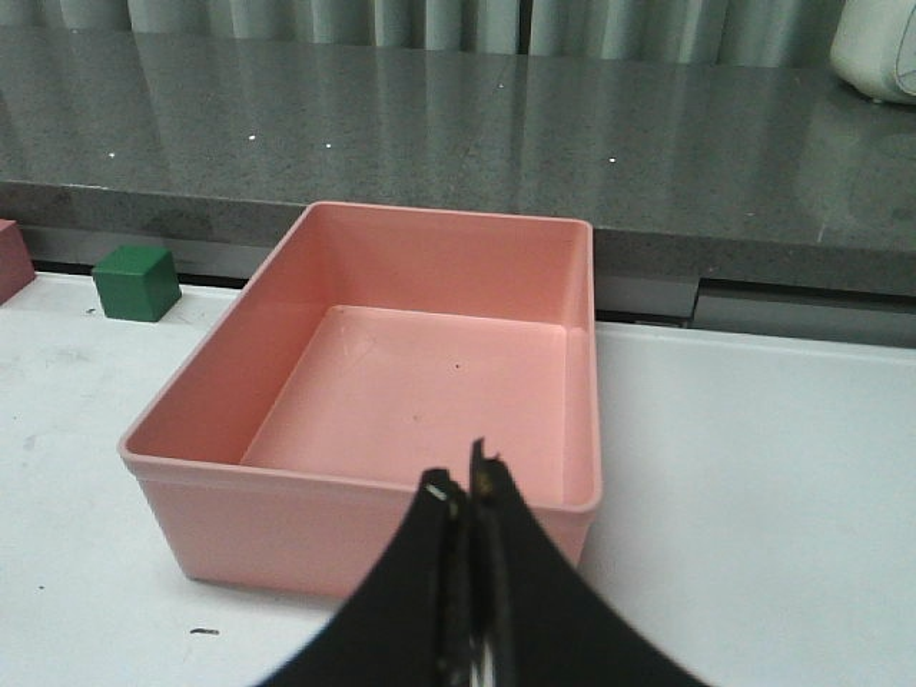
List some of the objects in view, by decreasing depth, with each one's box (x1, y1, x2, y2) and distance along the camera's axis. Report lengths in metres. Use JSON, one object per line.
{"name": "green block", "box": [92, 246, 180, 322], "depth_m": 0.606}
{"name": "pink plastic bin", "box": [120, 203, 601, 595], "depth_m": 0.585}

